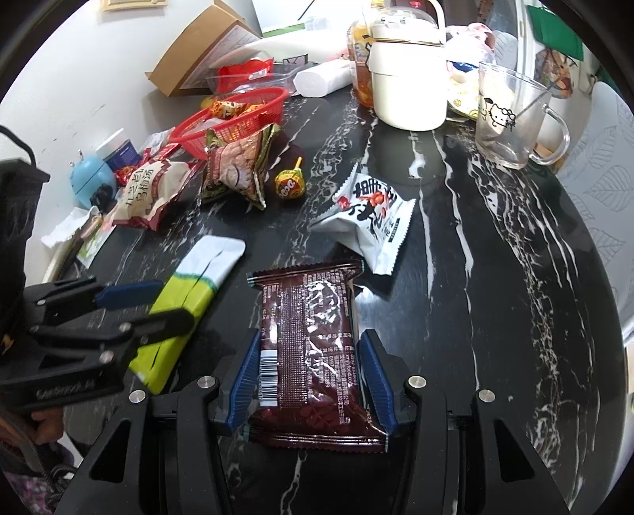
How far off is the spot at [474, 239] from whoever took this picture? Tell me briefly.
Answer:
The spot at [474, 239] sits about 15.0 cm away.
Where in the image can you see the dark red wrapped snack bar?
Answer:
[313, 337]
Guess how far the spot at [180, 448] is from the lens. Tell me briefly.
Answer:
Approximately 4.6 cm.
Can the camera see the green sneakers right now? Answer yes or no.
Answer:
no
